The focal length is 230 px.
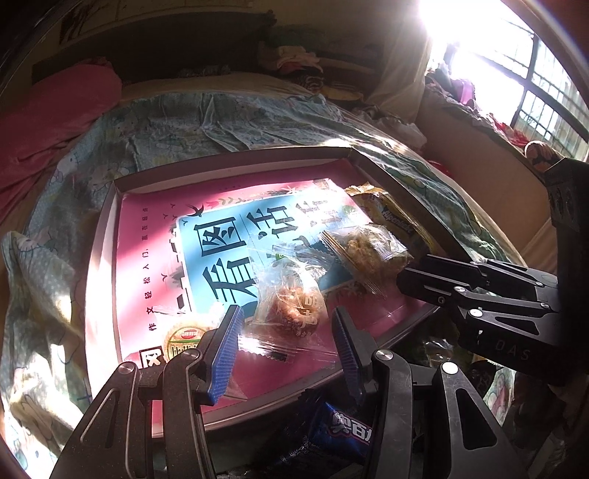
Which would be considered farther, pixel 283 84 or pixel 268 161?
pixel 283 84

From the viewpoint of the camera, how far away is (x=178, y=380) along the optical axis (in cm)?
6.0

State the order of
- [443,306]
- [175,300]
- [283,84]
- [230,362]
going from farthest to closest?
[283,84]
[175,300]
[443,306]
[230,362]

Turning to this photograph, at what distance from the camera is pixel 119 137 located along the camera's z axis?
1.012 ft

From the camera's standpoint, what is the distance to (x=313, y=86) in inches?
47.82

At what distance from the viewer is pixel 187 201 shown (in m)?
0.207

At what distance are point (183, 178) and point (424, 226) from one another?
0.875 ft

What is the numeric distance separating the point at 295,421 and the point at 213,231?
157mm

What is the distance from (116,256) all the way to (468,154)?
1.790m

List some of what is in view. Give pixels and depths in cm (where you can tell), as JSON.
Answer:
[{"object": "tray", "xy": [236, 162], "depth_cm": 23.7}, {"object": "clear-wrapped round pastry", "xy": [291, 313]}, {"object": "blue packet", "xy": [331, 435], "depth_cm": 7.5}, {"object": "round green-lidded snack", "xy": [184, 339], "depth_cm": 10.6}]

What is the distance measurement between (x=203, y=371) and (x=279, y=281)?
0.243 ft

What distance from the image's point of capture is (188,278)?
154 mm

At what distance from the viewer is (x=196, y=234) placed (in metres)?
0.182

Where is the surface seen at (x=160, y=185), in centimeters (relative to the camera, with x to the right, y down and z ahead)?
(-13.8, -7.1, 20.7)

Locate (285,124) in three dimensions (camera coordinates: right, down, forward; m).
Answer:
(-0.009, -0.270, 0.425)

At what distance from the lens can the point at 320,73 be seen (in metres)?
1.241

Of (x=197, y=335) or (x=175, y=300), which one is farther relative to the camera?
(x=175, y=300)

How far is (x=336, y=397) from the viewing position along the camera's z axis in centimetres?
10.3
